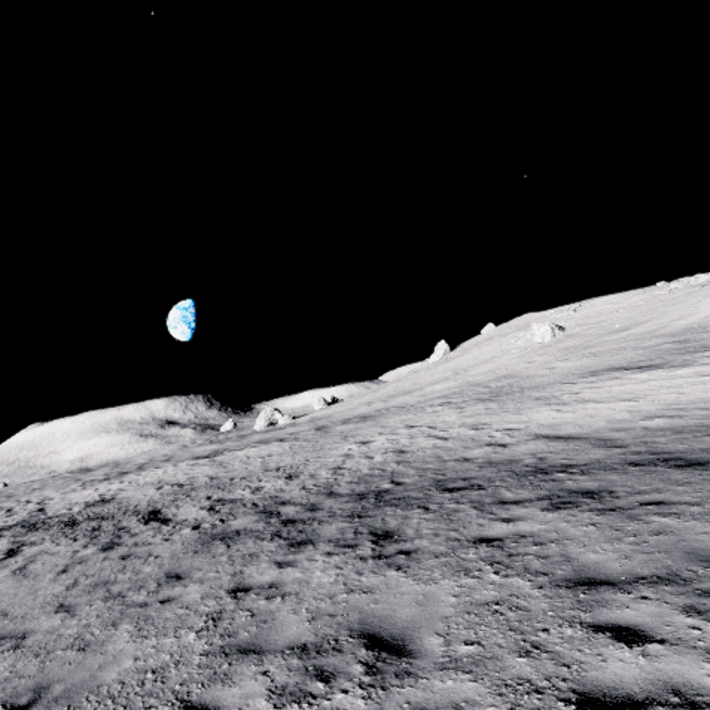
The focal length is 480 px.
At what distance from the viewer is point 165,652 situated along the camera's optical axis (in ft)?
19.9

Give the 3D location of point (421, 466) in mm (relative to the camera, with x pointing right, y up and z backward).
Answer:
(2247, -3767, -15688)

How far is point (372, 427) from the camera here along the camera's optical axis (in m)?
30.4

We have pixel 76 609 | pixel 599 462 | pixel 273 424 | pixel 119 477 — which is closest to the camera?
pixel 76 609

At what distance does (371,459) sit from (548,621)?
1479 centimetres

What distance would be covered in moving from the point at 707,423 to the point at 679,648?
11.4m

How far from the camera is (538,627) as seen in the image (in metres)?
4.79

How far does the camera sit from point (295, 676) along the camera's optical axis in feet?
15.9

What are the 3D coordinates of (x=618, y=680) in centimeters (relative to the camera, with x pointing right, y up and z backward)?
(215, -267, -376)

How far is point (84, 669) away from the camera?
240 inches

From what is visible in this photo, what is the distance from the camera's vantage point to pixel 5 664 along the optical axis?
6.77 meters

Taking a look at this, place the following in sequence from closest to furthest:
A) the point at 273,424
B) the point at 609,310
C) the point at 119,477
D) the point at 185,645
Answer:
the point at 185,645
the point at 119,477
the point at 609,310
the point at 273,424

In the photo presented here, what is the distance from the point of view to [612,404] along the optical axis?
18926 millimetres

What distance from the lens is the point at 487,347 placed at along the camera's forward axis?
62.3 metres

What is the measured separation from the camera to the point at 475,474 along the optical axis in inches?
507

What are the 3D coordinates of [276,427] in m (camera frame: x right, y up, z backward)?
(-11.08, -10.60, -67.63)

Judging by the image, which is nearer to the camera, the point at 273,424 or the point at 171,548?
the point at 171,548

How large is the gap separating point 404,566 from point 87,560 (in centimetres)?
941

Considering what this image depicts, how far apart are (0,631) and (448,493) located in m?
9.01

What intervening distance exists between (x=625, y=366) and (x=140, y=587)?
26998mm

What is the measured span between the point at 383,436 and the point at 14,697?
798 inches

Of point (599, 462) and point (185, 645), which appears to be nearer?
point (185, 645)

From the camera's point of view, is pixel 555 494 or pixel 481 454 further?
pixel 481 454
